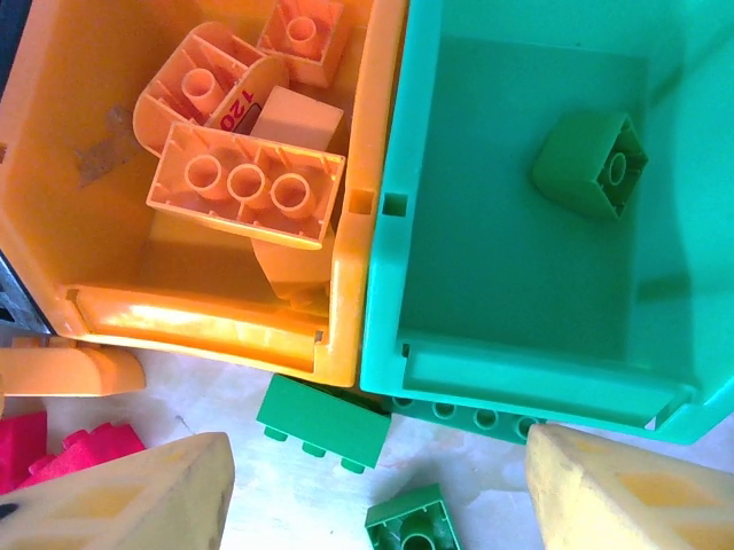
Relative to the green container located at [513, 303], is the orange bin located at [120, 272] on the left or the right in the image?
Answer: Left.
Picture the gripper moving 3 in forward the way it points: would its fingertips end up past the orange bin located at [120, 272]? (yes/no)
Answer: No.
